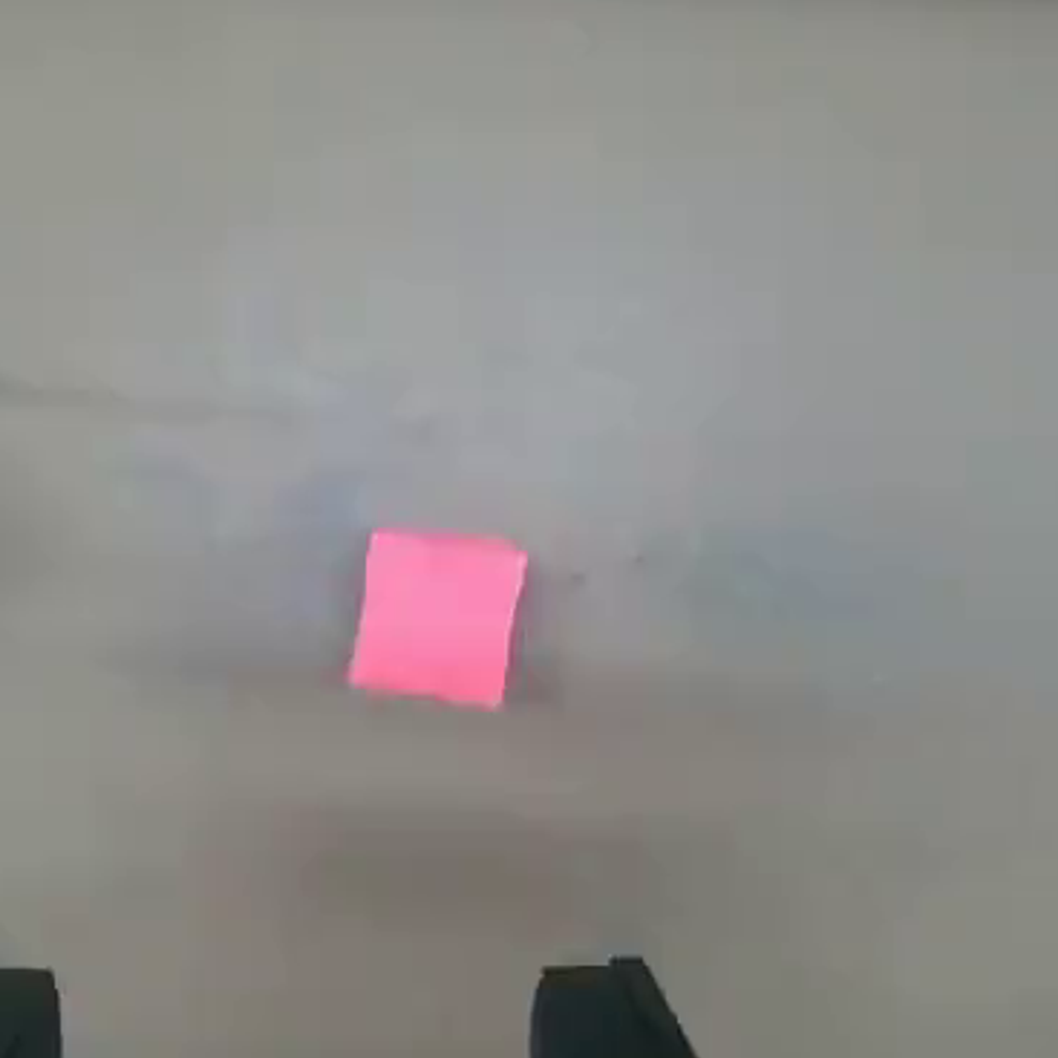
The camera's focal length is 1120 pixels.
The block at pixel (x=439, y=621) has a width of 6.0 cm.
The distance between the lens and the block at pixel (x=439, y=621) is 42.4 cm.
